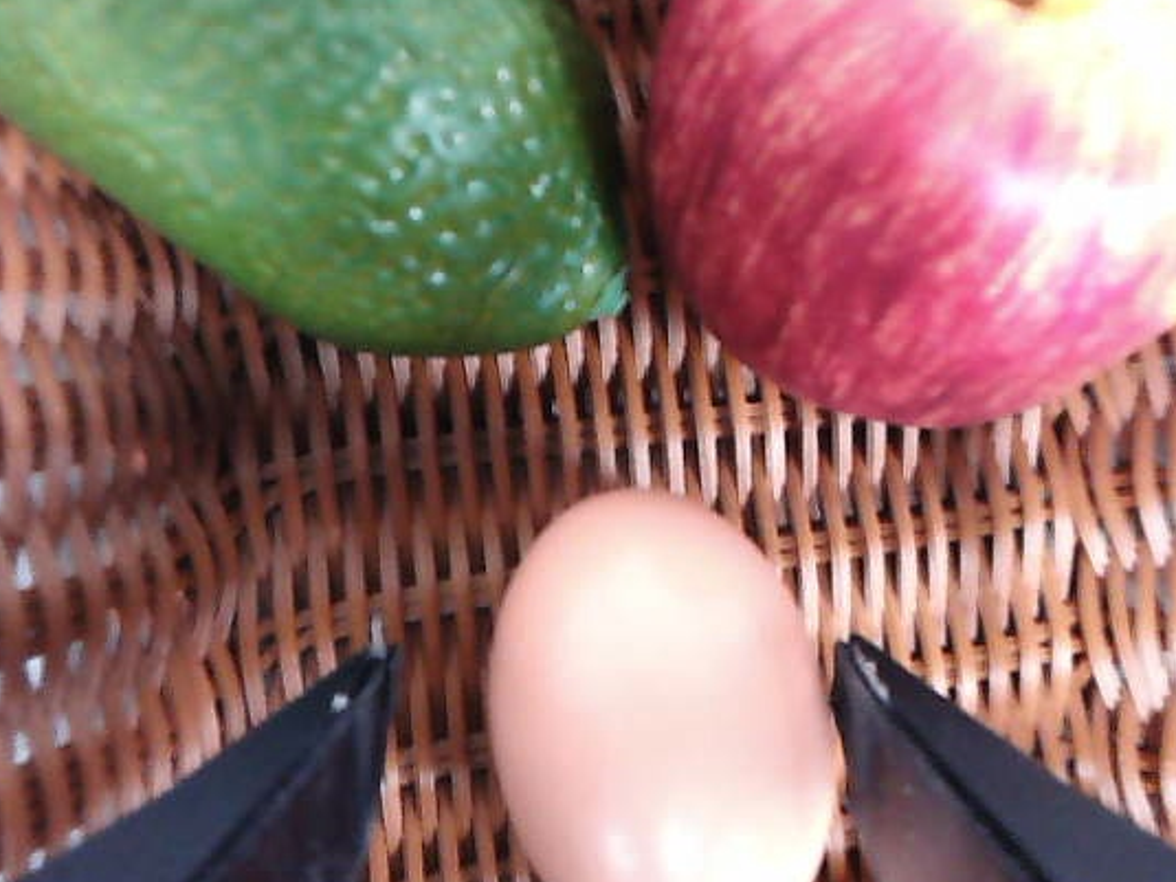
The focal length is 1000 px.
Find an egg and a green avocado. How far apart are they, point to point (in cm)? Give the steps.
Egg: at (653, 678), depth ≈ 11.5 cm
Green avocado: at (337, 95), depth ≈ 10.0 cm
Difference across the image ≈ 7.0 cm
Depth difference = 11.5 − 10.0 = 1.5 cm
Straight-line distance = √(difference across the image² + depth difference²) = √(7.0² + 1.5²) = 7.2 cm
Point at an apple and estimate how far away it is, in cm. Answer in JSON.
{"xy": [966, 144], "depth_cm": 8.5}
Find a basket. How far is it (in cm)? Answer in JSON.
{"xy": [170, 502], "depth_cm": 13.8}
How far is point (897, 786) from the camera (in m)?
0.102
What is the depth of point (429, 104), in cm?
10.2
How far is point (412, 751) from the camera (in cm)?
15.0
